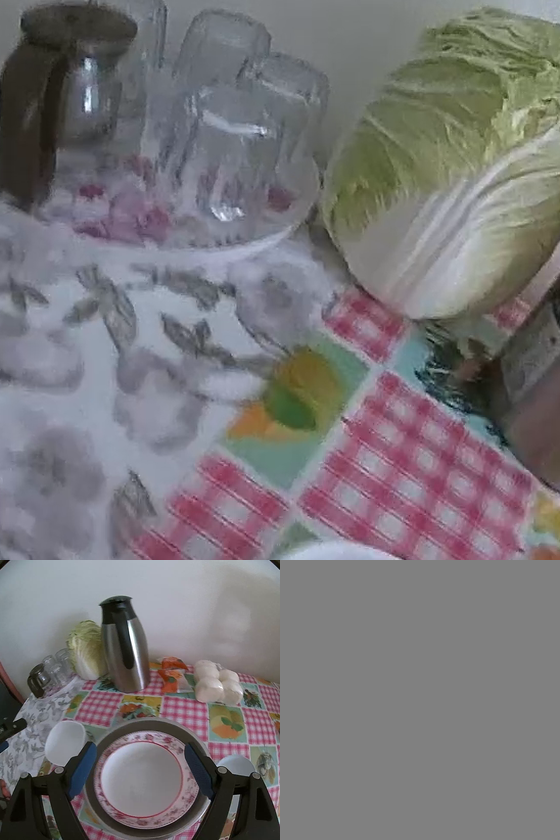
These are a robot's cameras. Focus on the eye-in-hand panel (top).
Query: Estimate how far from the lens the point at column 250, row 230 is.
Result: Somewhere near 413 mm.
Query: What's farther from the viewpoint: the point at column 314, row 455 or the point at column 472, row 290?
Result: That's the point at column 472, row 290.
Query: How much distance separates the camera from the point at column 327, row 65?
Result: Approximately 513 mm.
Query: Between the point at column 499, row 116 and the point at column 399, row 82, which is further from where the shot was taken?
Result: I'd go with the point at column 399, row 82.
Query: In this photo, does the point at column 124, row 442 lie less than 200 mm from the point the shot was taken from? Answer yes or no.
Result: No.
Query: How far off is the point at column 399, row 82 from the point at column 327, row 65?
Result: Around 181 mm, point to point.
